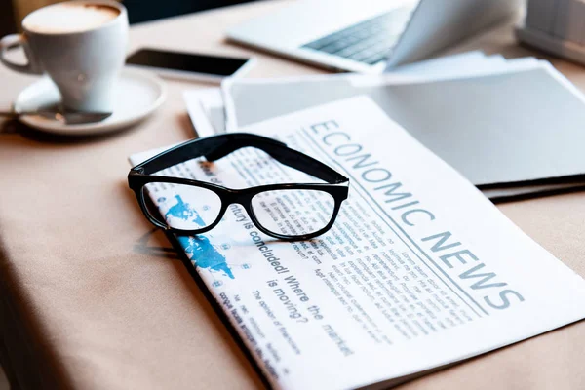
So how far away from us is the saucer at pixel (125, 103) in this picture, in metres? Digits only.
0.84

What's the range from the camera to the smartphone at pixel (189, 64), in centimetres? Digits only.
91

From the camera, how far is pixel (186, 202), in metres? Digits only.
0.69

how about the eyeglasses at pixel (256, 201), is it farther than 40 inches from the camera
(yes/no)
No.

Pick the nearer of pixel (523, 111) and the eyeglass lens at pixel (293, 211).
eyeglass lens at pixel (293, 211)

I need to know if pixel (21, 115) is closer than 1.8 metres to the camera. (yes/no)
Yes.

